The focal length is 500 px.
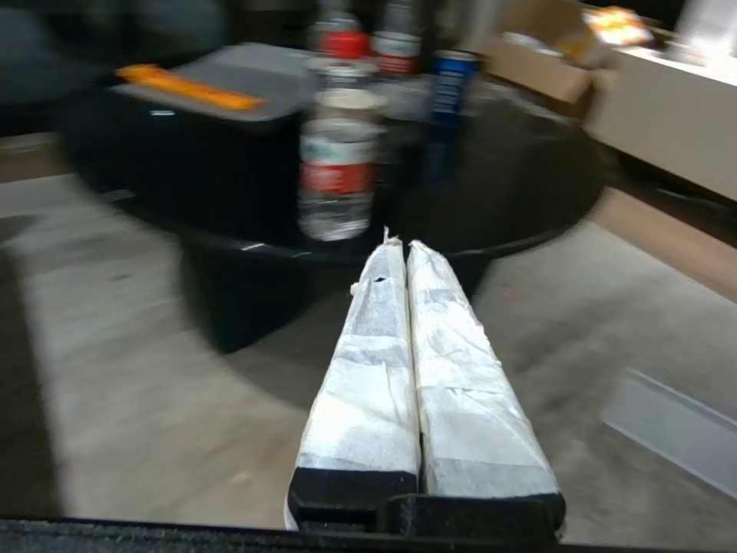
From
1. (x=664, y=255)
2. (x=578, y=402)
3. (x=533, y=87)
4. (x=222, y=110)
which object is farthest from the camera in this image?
(x=533, y=87)

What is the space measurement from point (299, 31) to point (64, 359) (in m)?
1.604

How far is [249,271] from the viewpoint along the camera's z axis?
86.6 cm

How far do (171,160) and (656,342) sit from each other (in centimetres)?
110.2

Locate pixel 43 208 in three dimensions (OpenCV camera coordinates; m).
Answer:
(-0.889, -0.185, 1.328)

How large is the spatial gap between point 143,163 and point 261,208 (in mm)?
198

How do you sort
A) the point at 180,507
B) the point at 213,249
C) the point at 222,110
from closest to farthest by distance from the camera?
the point at 213,249, the point at 180,507, the point at 222,110

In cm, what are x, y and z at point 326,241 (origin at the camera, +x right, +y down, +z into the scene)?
(-4.8, -3.9, 56.2)

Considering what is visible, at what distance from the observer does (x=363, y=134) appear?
498 mm

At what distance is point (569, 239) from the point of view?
148.3cm

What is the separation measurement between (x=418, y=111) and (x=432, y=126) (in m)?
0.037

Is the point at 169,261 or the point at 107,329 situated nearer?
the point at 107,329

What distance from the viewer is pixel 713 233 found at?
64.06 inches

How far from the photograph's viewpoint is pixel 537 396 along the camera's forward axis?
98.9 cm

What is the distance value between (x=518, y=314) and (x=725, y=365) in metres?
0.465

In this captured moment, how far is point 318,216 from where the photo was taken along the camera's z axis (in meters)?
0.545

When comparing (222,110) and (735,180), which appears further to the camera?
(735,180)

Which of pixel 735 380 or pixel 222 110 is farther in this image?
pixel 735 380

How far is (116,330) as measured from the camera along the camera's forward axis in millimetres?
1005

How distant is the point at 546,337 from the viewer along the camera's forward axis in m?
1.133

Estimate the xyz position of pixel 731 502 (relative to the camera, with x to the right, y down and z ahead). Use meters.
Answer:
(0.618, 0.386, 0.847)

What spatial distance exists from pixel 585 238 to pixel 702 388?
56.4 cm

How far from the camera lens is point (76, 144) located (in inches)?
27.51
